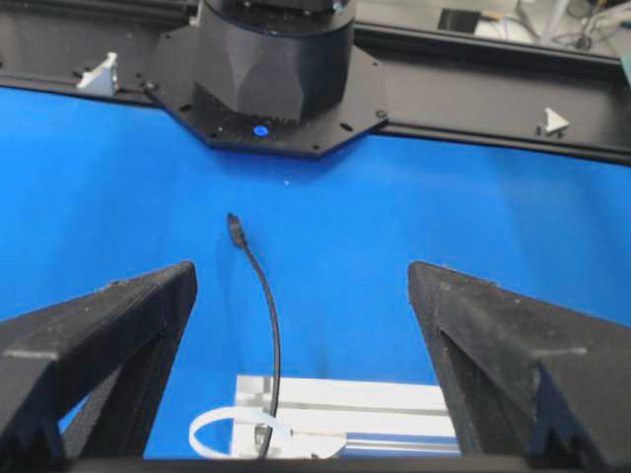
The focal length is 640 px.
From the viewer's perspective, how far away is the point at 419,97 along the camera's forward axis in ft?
1.972

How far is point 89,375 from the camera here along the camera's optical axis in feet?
0.335

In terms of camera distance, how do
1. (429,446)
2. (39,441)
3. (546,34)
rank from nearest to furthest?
(39,441)
(429,446)
(546,34)

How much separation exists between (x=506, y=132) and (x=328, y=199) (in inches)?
7.65

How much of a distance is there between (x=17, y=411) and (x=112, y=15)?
2.022 ft

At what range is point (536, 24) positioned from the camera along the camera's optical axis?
2297mm

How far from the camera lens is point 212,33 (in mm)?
496

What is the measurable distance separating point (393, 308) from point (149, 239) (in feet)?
0.562

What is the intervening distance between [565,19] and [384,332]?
93.07 inches

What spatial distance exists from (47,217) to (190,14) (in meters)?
0.291

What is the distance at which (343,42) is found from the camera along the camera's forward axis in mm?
511

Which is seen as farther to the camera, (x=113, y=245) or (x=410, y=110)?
(x=410, y=110)

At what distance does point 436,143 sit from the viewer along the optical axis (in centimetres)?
56.0

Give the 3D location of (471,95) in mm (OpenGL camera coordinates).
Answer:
(154, 144, -615)

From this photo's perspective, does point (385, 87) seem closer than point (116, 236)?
No

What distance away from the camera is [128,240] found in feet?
1.419

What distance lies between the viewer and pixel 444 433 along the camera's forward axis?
33.0cm

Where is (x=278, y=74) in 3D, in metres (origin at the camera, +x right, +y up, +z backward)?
(-0.026, 0.133, -0.500)

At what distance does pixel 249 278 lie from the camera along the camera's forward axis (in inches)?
16.74

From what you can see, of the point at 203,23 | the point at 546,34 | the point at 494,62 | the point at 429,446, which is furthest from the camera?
the point at 546,34

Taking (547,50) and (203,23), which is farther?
(547,50)

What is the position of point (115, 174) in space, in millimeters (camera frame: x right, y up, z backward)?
(-145, 52, -476)

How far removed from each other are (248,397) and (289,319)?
0.274ft
